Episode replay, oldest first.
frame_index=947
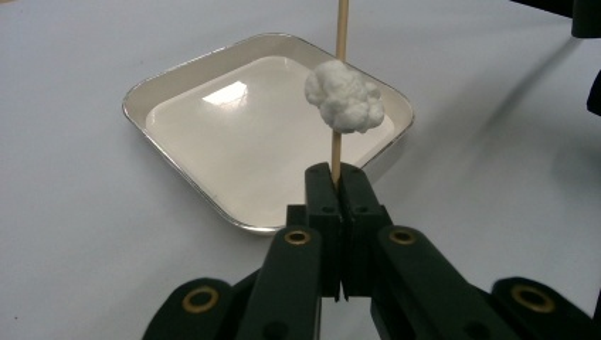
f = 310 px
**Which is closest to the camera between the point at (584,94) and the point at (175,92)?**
the point at (175,92)

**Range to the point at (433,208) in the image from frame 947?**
18cm

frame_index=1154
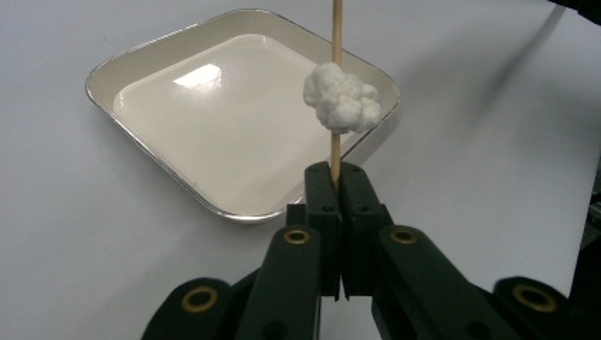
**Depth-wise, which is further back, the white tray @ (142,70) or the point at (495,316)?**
the white tray @ (142,70)

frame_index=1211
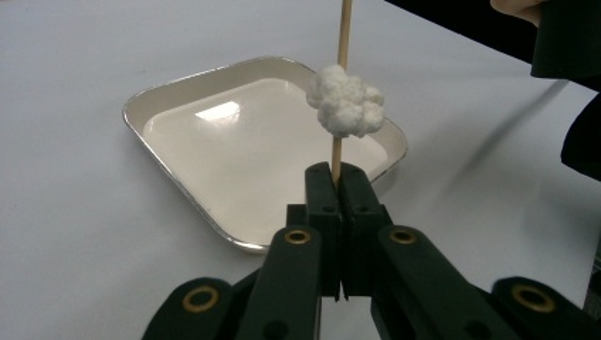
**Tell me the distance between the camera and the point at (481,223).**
20cm

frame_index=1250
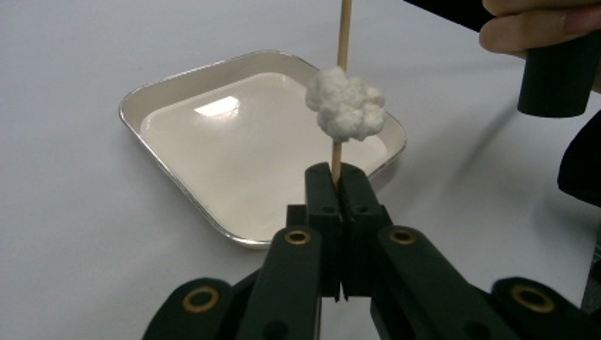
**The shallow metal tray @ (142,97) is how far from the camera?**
20cm

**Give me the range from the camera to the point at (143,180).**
18cm

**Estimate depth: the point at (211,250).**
15cm

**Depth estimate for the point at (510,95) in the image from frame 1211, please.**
34cm

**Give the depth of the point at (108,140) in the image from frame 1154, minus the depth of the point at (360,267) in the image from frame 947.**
9cm

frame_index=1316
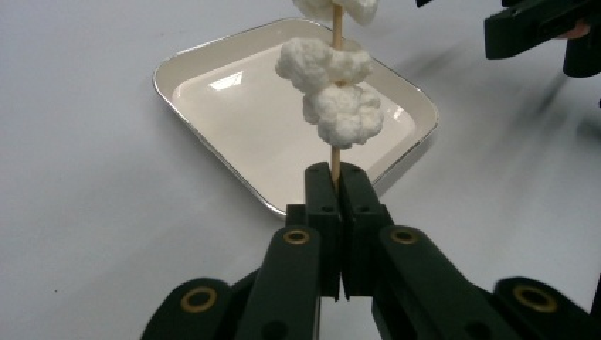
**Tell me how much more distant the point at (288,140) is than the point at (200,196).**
3cm

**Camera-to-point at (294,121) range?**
21cm

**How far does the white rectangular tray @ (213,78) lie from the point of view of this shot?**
22cm

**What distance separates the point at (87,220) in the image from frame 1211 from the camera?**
15cm

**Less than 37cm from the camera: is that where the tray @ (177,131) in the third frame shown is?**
yes

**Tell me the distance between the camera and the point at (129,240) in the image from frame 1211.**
15cm

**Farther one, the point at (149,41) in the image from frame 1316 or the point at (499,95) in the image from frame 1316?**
the point at (499,95) in the image from frame 1316

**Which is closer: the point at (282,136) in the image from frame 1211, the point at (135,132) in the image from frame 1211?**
the point at (135,132) in the image from frame 1211

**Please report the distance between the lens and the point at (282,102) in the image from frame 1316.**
22cm

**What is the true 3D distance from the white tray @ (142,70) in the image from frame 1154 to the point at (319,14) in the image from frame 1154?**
17cm

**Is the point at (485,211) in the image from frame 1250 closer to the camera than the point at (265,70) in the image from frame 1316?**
yes

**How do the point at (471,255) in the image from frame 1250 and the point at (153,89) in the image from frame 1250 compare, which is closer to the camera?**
the point at (471,255) in the image from frame 1250

